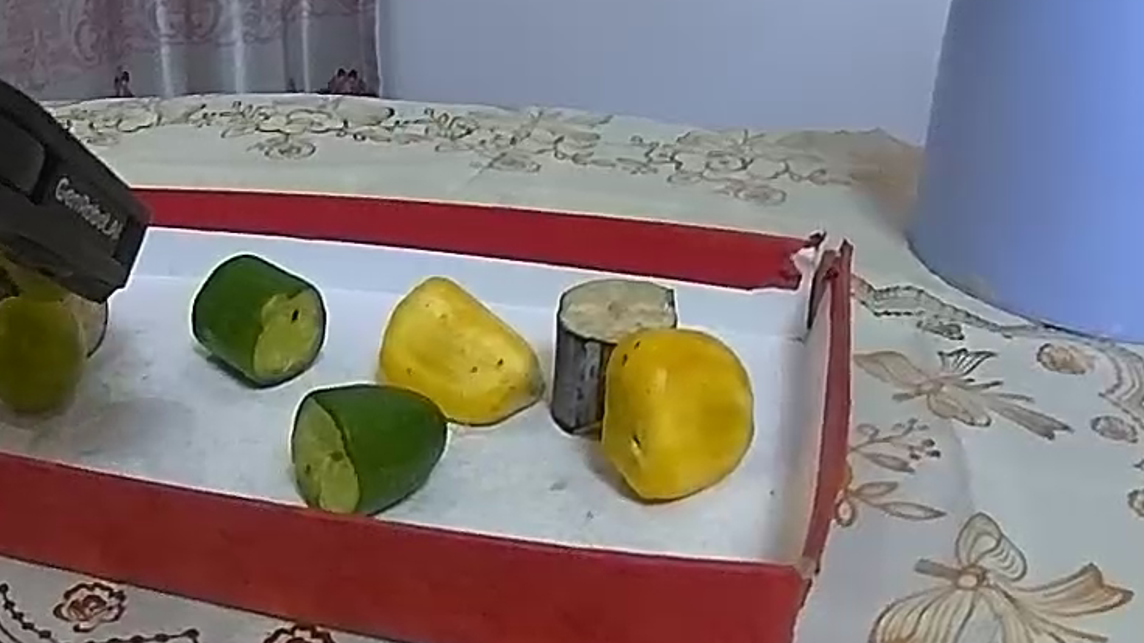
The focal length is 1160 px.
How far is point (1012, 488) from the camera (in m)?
0.297
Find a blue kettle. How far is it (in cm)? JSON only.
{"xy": [1096, 166], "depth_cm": 36.9}
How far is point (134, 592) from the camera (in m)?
0.266
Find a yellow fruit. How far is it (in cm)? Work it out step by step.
Location: (673, 398)
Edge pixels: (676, 330), (676, 497)
Apparent size = 497 - 330 = 167 px
True size ≈ 4.2 cm
Depth = focal length * true size / apparent size = 1160 * 4.2 / 167 = 29.2 cm
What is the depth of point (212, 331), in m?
0.345
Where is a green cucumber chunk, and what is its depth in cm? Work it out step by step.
Location: (362, 448)
Edge pixels: (291, 449), (443, 449)
Apparent size = 443 - 291 = 152 px
True size ≈ 3.8 cm
Depth = focal length * true size / apparent size = 1160 * 3.8 / 152 = 29.0 cm
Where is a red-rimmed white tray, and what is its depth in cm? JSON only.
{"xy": [527, 559], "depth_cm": 22.0}
